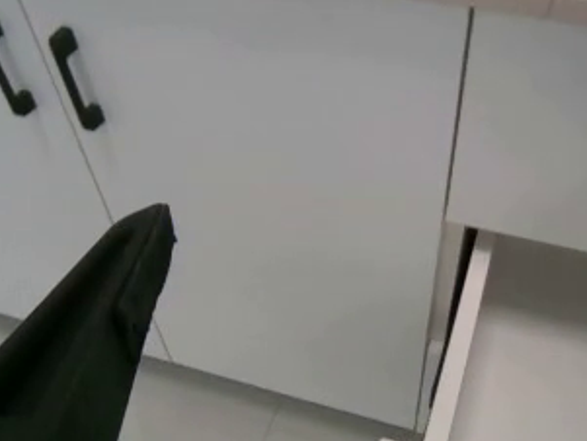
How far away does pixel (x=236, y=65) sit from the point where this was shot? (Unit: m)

Its depth is about 0.540 meters.

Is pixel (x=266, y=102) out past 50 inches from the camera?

no

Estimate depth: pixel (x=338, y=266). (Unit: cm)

About 66.6 centimeters from the camera.

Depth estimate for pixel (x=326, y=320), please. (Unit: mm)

It's about 738 millimeters away.

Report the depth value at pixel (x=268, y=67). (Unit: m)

That's 0.529 meters.

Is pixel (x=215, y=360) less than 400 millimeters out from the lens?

no

